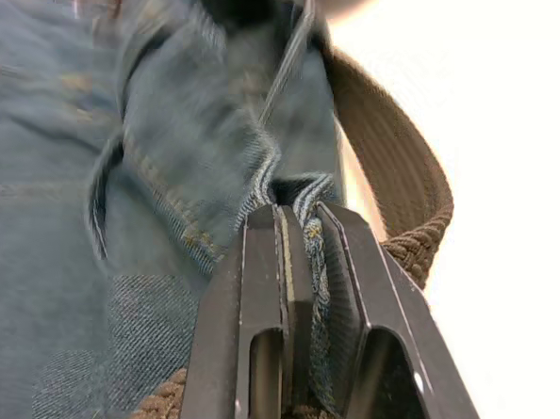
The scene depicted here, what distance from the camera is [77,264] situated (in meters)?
0.14

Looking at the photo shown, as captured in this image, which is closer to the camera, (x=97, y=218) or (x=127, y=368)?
(x=127, y=368)

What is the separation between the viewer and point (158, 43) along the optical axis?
0.16 m

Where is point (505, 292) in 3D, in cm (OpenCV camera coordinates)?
(9.2, 3.4, 15.2)

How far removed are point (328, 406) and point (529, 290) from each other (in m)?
0.13

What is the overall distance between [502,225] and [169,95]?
15.5 cm

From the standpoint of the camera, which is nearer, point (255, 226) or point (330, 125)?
point (255, 226)

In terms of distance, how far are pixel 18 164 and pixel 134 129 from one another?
72 millimetres

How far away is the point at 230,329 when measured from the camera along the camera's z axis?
0.06 metres

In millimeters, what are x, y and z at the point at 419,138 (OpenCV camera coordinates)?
(56, -29, 152)

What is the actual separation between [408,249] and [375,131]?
0.281 feet

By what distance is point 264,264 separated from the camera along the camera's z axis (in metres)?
0.07

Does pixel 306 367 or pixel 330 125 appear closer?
pixel 306 367

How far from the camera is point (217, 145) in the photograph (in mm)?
126

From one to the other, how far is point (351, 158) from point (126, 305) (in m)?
0.11

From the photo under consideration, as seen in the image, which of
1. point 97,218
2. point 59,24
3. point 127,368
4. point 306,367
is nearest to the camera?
point 306,367

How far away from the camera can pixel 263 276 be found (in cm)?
6.4

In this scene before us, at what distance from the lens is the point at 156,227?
127mm

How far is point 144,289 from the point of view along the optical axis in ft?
0.36

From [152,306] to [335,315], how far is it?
6.1cm

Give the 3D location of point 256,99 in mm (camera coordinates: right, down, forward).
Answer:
(-9, -42, 142)

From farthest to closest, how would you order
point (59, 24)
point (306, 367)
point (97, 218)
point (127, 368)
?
point (59, 24), point (97, 218), point (127, 368), point (306, 367)

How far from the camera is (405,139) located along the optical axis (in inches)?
6.02
